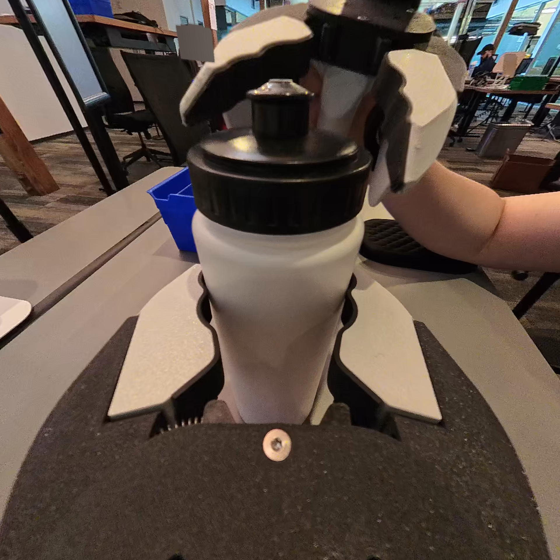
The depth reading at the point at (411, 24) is 4.9 inches.
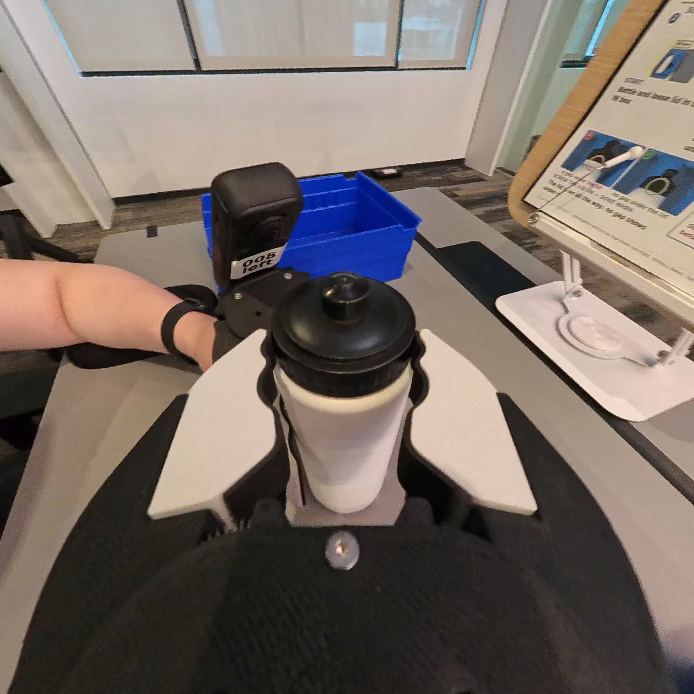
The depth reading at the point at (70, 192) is 79.5 inches.
